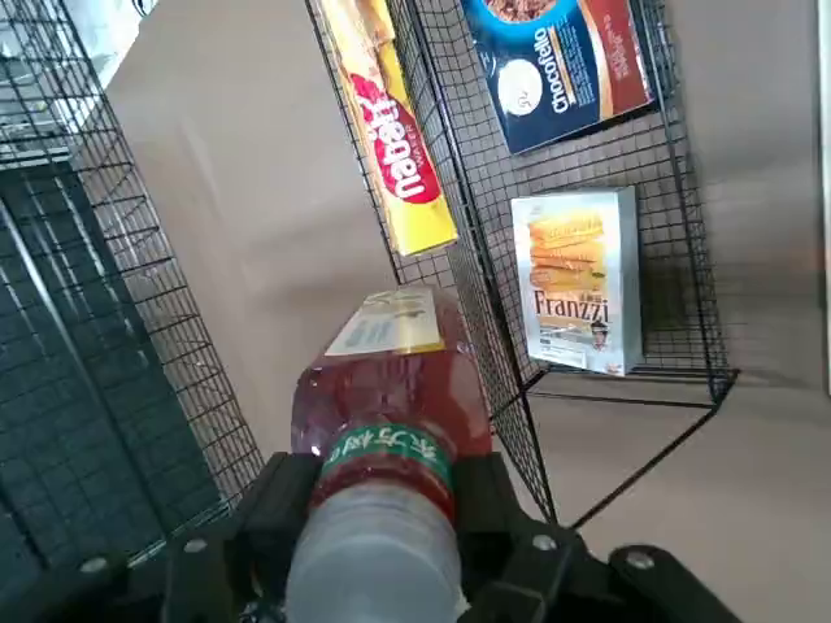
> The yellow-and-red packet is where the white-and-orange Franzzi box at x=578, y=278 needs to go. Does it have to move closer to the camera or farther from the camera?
closer
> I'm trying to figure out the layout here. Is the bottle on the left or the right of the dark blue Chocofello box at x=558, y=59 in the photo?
left
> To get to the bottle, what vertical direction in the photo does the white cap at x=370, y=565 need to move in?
up
